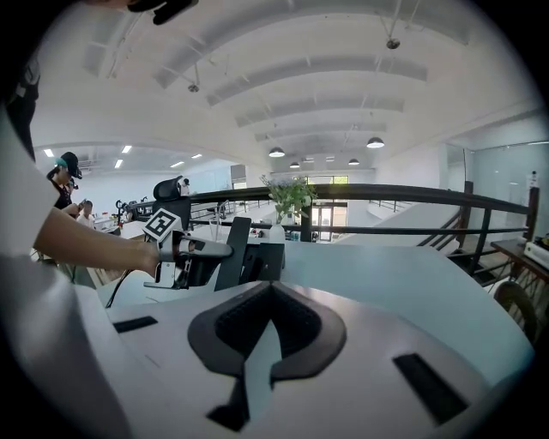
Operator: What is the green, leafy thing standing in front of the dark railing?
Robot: A plant in a vase
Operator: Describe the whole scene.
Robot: A wide-angle view looks across a pale table in a bright white room with a curved, ribbed ceiling and hanging lamps. A person's arm reaches in from the left toward black equipment with a square black-and-white marker, while dark gripper jaws sit in the foreground. Behind the table are leafy greenery, a dark railing and other people off to the left.
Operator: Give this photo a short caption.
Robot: Gripper over a table in a bright hall
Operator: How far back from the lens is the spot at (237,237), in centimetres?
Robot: 28
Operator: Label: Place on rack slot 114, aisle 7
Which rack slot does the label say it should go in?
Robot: It should go in rack slot 114.
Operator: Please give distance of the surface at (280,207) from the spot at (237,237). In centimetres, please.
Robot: 23
